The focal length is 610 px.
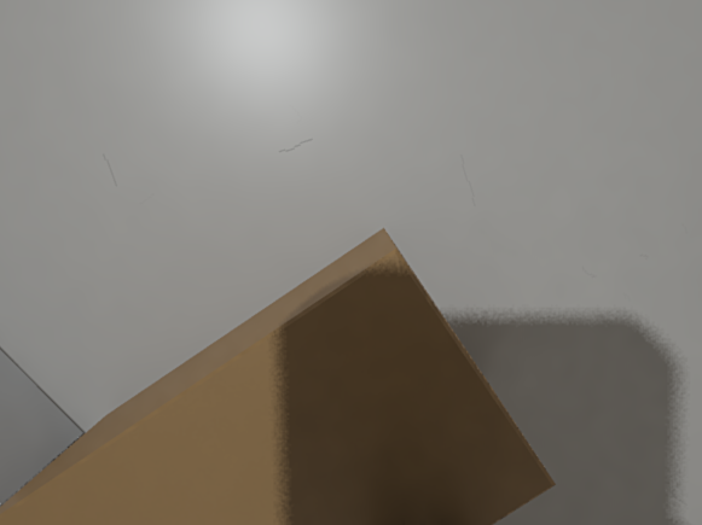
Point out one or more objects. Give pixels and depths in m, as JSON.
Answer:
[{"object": "block", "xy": [296, 431], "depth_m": 0.090}]

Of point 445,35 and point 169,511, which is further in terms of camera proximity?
point 445,35

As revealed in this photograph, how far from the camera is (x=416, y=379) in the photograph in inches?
3.51

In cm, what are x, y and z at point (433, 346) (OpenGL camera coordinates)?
(1.2, -1.2, -8.8)

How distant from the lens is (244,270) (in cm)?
14.1

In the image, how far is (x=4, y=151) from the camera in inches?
5.46

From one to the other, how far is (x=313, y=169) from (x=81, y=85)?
55mm

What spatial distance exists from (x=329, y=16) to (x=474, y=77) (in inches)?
1.38

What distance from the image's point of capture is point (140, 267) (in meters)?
0.141

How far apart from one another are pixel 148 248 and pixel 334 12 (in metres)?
0.068

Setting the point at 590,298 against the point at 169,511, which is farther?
the point at 590,298

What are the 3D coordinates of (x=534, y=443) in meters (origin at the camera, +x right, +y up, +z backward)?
(0.044, -0.043, -0.144)

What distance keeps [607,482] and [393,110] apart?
0.333ft

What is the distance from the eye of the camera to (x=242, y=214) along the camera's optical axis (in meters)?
0.139

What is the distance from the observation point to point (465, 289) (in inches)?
5.53

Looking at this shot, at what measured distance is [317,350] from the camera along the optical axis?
0.291ft

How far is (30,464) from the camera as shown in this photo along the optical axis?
0.411ft
